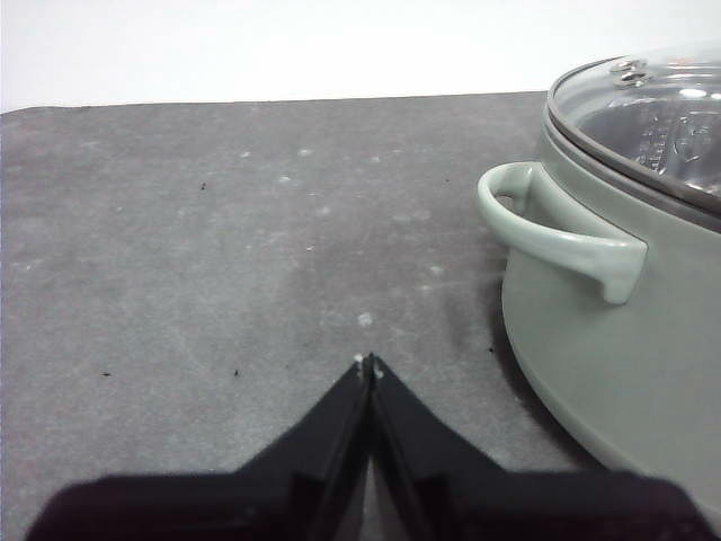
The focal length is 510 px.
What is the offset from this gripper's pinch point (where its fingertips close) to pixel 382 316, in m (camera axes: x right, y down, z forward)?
(0.009, 0.002, 0.195)

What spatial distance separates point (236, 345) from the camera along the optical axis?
30.6cm

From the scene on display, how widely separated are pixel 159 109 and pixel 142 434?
0.552m

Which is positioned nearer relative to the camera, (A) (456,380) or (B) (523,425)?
(B) (523,425)

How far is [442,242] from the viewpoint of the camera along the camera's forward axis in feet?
1.314

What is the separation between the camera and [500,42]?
0.718 m

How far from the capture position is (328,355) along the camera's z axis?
0.978 ft

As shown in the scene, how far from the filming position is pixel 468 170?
51.4cm

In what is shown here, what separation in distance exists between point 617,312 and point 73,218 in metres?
0.432

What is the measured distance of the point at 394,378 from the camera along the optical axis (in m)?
0.114

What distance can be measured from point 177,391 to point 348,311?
11.3cm

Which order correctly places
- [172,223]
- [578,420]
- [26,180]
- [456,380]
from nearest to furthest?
[578,420]
[456,380]
[172,223]
[26,180]

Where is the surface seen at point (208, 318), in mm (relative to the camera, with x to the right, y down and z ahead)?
(-102, 30, 327)

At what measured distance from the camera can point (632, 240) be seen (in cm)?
16.7

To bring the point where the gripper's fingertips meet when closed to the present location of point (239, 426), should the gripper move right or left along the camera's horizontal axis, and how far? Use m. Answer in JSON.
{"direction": "left", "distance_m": 0.065}

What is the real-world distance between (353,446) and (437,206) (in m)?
0.369

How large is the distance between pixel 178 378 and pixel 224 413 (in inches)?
1.55

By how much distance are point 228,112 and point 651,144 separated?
1.769ft

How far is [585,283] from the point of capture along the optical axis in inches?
7.47

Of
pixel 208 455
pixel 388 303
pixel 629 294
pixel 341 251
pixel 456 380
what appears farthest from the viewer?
pixel 341 251

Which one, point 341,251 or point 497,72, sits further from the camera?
point 497,72

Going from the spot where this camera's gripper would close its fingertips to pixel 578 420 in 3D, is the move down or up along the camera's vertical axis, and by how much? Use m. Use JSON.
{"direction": "down", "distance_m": 0.036}

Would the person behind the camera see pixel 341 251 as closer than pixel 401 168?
Yes

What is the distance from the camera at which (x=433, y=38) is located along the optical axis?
0.705m

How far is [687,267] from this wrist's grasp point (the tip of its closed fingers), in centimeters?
10.4

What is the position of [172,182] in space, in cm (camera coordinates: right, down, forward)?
(-19.0, -8.7, 49.9)

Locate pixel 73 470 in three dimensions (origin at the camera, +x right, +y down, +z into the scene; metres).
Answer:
(-0.136, 0.092, 0.237)
